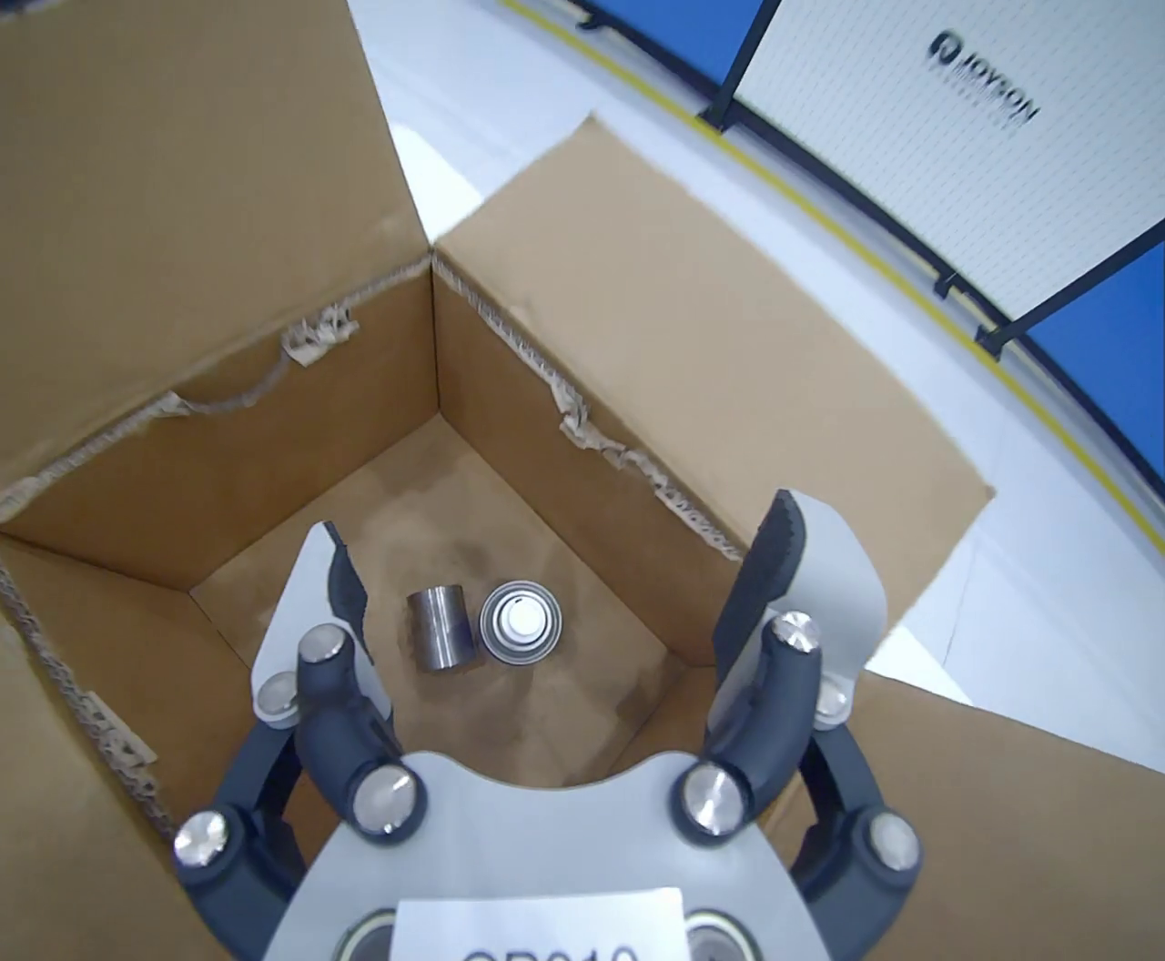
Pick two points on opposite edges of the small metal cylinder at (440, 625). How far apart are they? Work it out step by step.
Physical size ~ 5.3 cm
Edges: (434, 587), (449, 670)
Apparent size = sqrt((449 - 434)**2 + (670 - 587)**2) = 84 px
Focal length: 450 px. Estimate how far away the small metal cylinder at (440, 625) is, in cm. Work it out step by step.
Distance = focal length * physical size / apparent size = 450 * 5.3 / 84 = 28.4 cm
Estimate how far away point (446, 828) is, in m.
0.063
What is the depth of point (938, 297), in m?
1.702
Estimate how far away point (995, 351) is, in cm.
166.1
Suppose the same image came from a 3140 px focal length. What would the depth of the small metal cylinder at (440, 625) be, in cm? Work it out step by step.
Distance = focal length * physical size / apparent size = 3140 * 5.3 / 84 = 198.1 cm
